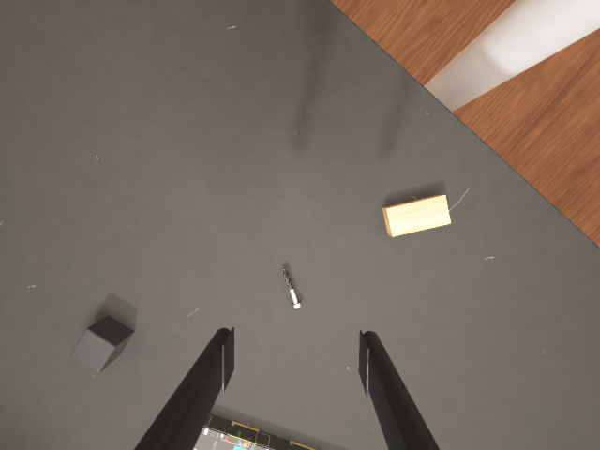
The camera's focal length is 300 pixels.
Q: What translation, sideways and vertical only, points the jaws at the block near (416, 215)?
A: It needs 9.6 cm right and 6.1 cm up.
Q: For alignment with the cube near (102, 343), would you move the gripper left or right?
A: Left, judging by the image.
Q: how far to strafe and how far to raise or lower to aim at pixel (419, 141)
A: The move is 10.1 cm right and 12.4 cm up.
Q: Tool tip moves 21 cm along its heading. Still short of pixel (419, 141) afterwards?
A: no
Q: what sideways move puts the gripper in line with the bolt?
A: Something like 0.8 cm left.
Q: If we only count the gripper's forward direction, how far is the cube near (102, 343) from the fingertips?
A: 10.3 cm.
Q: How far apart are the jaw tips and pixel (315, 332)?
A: About 13.9 cm from pixel (315, 332).
